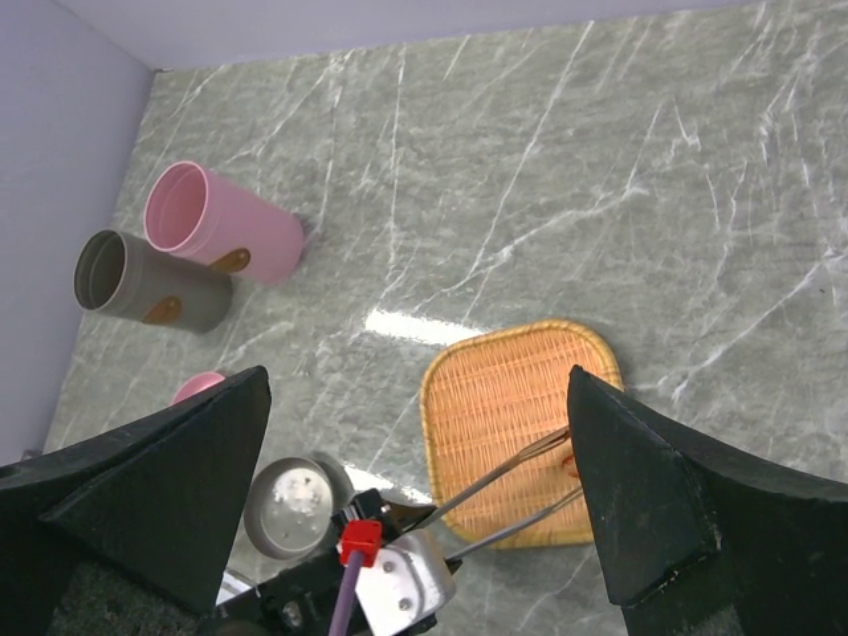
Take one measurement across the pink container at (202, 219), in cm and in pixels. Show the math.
Physical span ≈ 9.7 cm
Edge pixels: (211, 266), (238, 187)
Span in the image = √((238 - 211)² + (266 - 187)²) = 83 px
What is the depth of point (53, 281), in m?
0.87
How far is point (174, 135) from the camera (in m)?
0.87
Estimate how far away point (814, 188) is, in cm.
44.1
